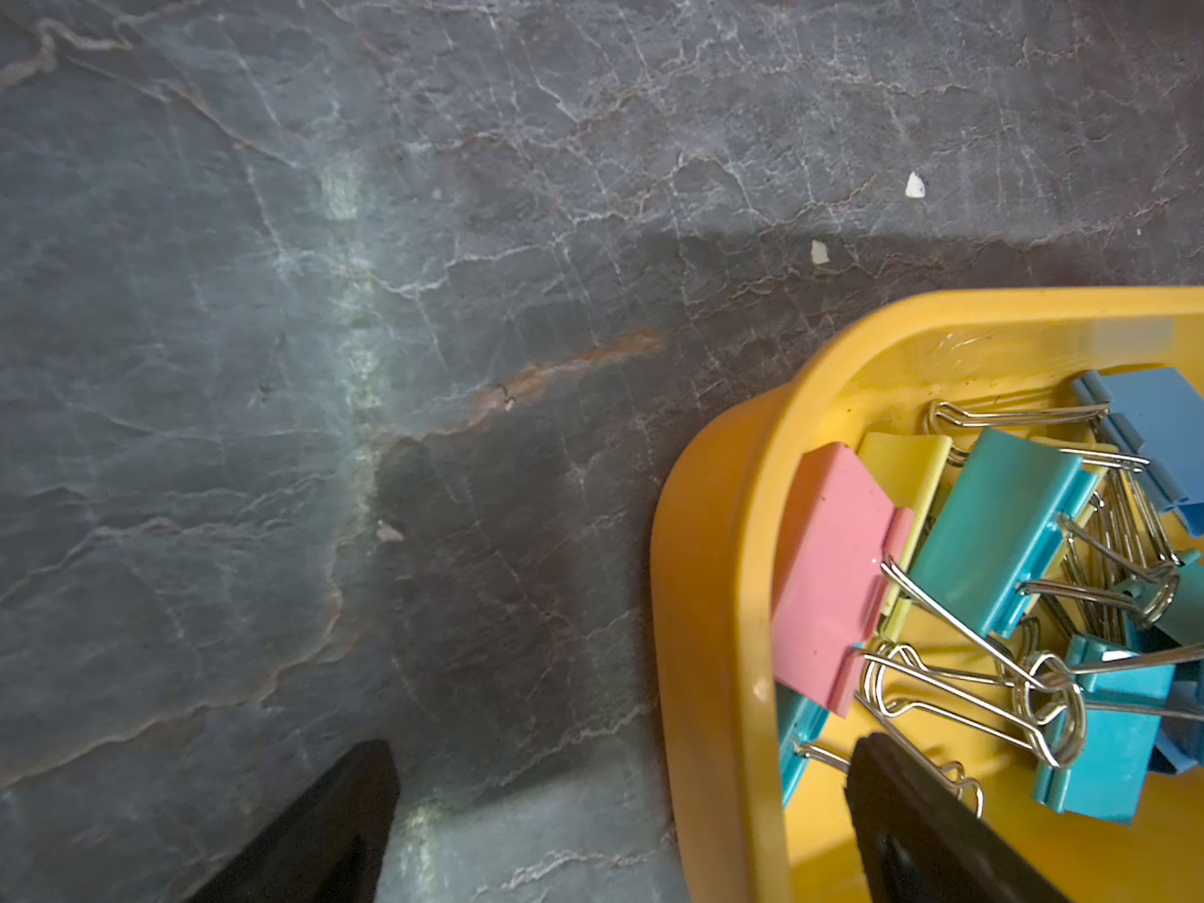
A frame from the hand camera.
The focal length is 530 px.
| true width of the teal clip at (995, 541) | 0.04 m. |
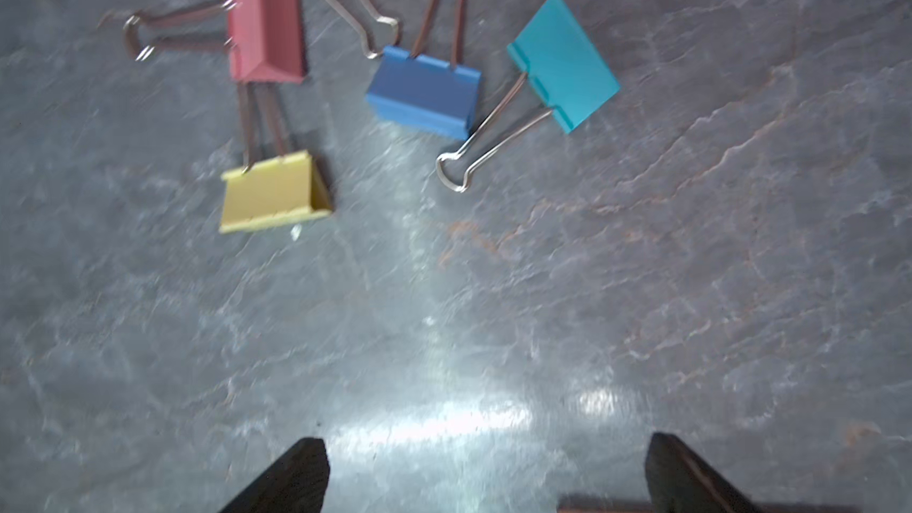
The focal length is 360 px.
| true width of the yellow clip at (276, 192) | 0.04 m. |
